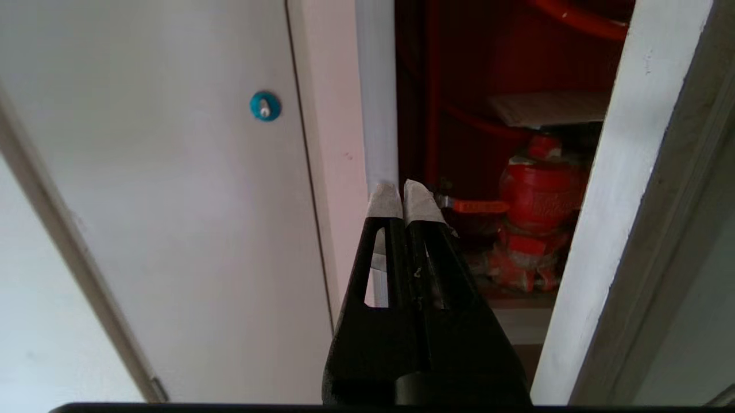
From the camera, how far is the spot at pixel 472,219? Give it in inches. approx. 24.8 inches
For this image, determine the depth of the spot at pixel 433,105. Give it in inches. approx. 19.1 inches
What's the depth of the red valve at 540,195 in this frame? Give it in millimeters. approx. 492 millimeters
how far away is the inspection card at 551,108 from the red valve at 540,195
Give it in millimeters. approx. 113 millimeters
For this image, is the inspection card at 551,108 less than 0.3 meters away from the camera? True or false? false
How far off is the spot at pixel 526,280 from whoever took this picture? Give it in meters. approx. 0.560 meters
